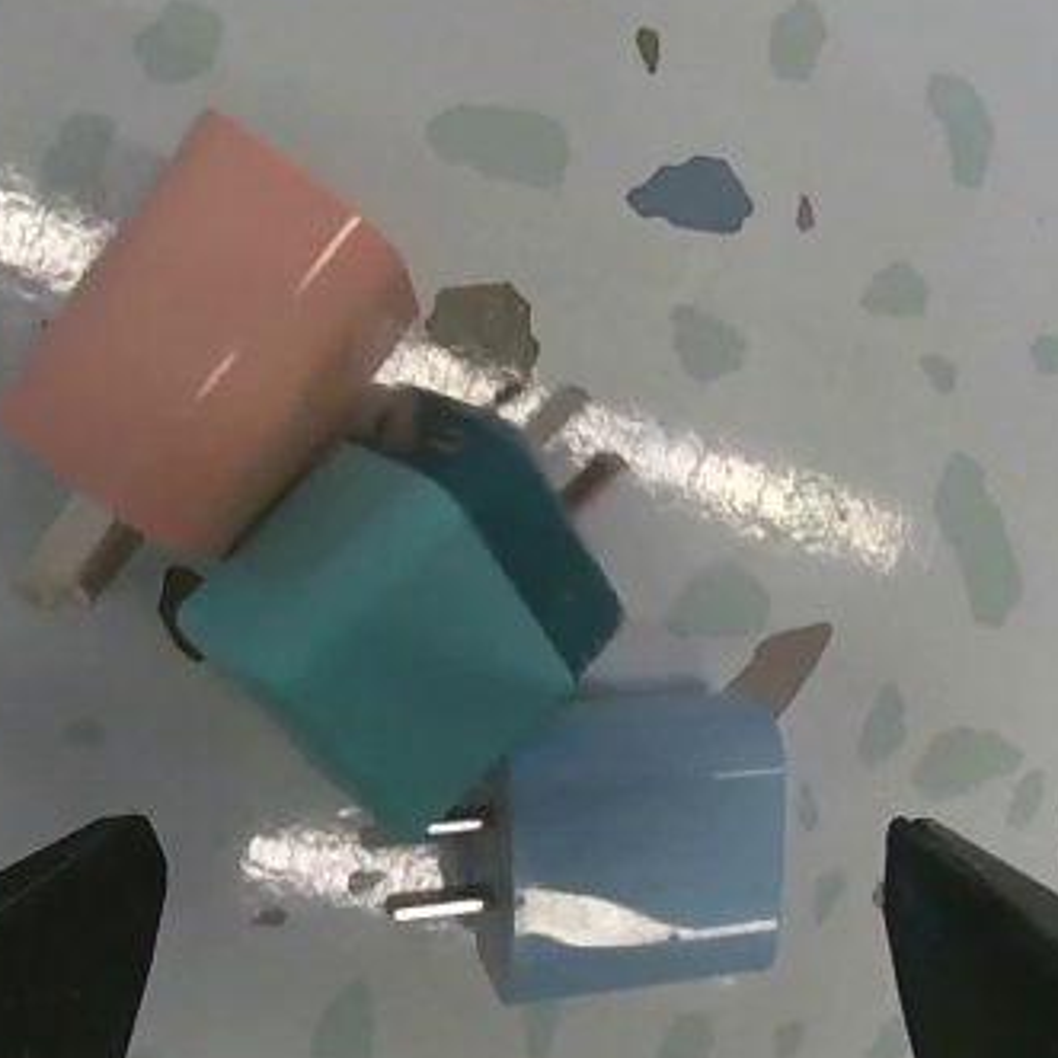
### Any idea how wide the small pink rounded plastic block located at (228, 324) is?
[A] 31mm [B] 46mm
A

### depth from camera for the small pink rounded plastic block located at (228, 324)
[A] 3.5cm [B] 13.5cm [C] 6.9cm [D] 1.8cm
B

